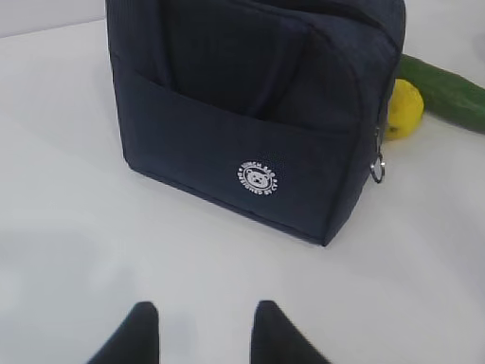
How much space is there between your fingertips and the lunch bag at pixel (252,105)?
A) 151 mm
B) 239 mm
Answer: B
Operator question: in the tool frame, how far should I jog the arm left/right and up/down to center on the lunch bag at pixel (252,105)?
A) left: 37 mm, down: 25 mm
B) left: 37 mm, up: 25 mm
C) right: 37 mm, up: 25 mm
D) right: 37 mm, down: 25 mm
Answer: C
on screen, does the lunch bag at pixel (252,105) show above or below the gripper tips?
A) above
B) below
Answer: A
